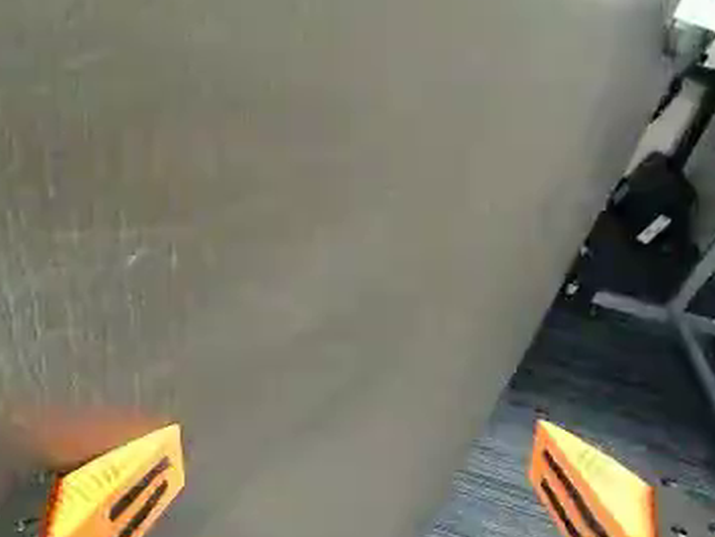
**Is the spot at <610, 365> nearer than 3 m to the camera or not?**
Yes

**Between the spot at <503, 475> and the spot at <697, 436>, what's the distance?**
0.67 m

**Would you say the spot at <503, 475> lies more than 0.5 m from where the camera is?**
Yes

